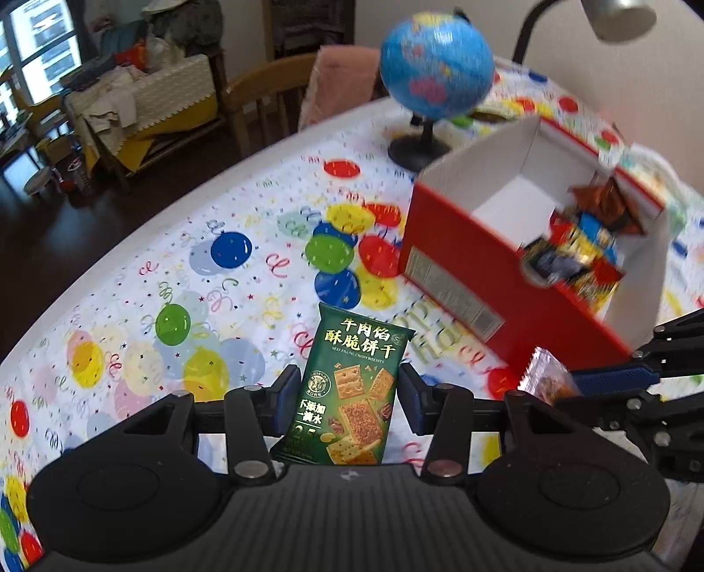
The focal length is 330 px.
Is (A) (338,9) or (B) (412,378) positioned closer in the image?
(B) (412,378)

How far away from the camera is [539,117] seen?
0.333m

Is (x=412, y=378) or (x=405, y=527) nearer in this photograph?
(x=405, y=527)

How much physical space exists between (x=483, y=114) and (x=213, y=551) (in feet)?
2.115

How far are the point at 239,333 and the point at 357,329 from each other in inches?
5.84

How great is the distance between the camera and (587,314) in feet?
0.550

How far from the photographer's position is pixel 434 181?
249mm

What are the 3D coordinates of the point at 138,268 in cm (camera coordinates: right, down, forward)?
(-23.1, -2.7, 31.0)

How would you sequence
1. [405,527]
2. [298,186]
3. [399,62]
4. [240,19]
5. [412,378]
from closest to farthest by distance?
[405,527]
[412,378]
[399,62]
[298,186]
[240,19]

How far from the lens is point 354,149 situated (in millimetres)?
430

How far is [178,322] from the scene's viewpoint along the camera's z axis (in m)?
0.277

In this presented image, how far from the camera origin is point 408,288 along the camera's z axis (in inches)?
11.95

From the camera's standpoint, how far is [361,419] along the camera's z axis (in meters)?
0.142

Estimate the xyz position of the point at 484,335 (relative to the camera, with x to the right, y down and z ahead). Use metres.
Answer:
(0.116, 0.036, 0.264)

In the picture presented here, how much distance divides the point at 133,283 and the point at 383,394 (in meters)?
0.294

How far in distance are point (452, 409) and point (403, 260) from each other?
0.697ft

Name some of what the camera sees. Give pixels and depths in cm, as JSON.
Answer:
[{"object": "green cracker packet", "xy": [349, 391], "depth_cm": 14.9}, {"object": "globe", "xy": [435, 66], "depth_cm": 26.7}]

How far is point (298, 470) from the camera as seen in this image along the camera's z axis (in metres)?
0.058
